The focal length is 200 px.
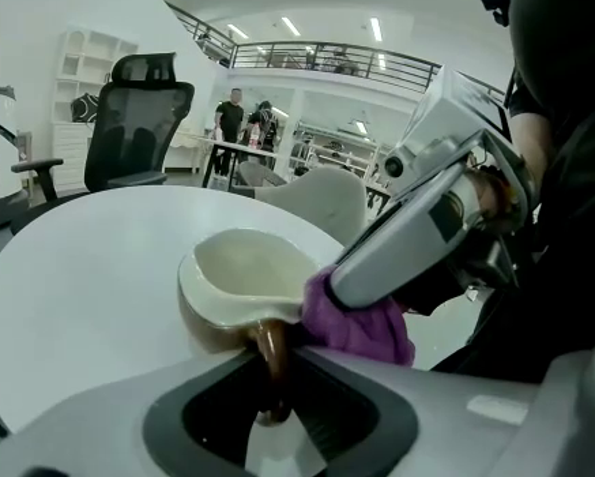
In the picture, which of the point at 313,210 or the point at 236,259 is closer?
the point at 236,259

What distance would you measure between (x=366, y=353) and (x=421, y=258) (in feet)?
0.183

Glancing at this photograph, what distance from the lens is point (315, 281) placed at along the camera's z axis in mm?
111

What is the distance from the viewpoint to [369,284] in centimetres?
10.2

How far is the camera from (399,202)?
0.161 m

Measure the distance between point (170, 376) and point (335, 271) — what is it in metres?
0.093

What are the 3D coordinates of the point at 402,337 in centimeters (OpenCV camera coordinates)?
(6.2, 5.6, 10.8)

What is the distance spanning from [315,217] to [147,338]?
71.3 cm

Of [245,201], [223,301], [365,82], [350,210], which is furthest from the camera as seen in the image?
[365,82]

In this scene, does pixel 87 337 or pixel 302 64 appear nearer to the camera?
pixel 87 337

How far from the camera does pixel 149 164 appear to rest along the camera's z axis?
0.772m

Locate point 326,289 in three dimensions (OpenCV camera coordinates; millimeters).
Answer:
(15, 27, 107)

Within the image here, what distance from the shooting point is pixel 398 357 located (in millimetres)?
104

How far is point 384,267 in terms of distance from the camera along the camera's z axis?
0.331 ft

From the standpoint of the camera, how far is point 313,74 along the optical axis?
3939mm

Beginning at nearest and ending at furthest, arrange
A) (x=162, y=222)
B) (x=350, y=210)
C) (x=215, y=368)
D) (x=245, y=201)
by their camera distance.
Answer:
(x=215, y=368) < (x=162, y=222) < (x=245, y=201) < (x=350, y=210)

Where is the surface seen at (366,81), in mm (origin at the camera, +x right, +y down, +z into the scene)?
(1539, -3307, 3763)

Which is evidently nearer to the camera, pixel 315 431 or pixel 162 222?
pixel 315 431

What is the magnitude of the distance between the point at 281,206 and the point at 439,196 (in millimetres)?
726

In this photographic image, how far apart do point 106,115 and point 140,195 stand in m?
0.862

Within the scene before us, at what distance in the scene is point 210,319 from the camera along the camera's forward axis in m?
0.098

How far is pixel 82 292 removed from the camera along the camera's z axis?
120 mm

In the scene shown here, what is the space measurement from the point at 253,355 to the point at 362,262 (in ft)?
0.233
